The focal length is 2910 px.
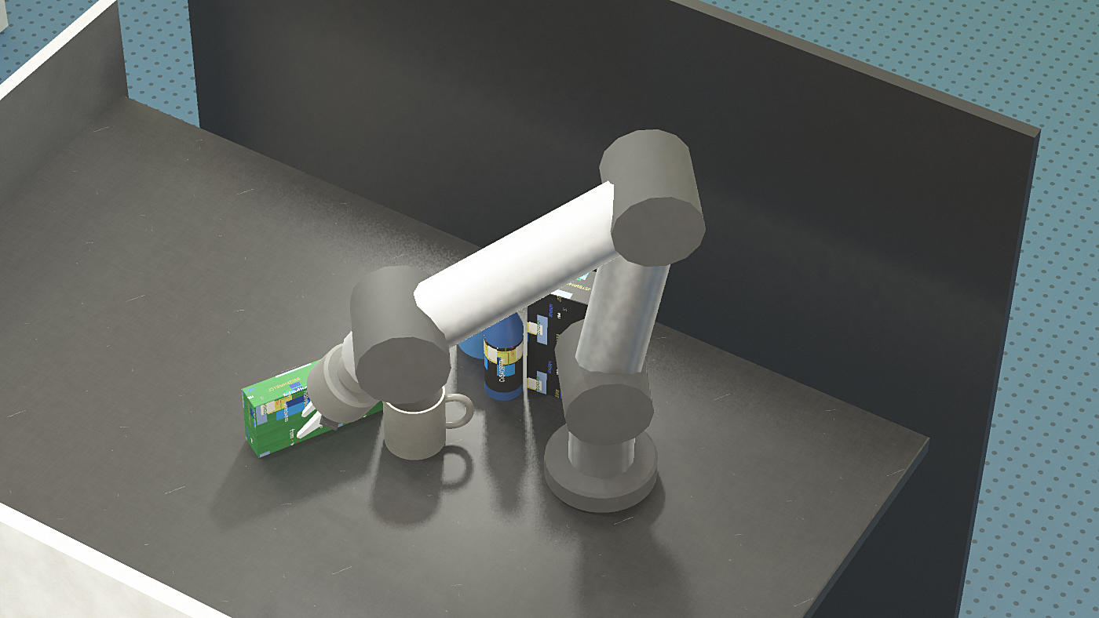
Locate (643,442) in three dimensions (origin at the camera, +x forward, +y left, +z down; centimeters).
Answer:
(370.8, -12.0, 17.1)

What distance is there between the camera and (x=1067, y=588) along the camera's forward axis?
457.0cm

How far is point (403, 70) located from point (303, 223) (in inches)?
11.44

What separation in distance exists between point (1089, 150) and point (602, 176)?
2.131 metres

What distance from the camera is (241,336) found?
12.753 feet

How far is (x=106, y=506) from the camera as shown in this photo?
366.6 cm

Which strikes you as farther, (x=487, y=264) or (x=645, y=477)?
(x=645, y=477)

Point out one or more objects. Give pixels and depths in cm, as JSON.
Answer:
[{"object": "mug", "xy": [421, 425], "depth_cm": 368.7}]

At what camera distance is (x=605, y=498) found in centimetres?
364.4

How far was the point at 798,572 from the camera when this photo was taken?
3600mm

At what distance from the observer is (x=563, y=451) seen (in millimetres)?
3695

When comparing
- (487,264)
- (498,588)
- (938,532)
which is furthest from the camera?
(938,532)

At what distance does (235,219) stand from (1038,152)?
6.055 feet

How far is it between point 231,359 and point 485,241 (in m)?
0.586

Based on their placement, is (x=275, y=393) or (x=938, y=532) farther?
(x=938, y=532)

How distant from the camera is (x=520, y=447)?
147.54 inches

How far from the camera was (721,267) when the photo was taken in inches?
160.30

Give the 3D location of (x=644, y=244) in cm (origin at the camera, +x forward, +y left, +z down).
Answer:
(336.4, -11.0, -7.5)
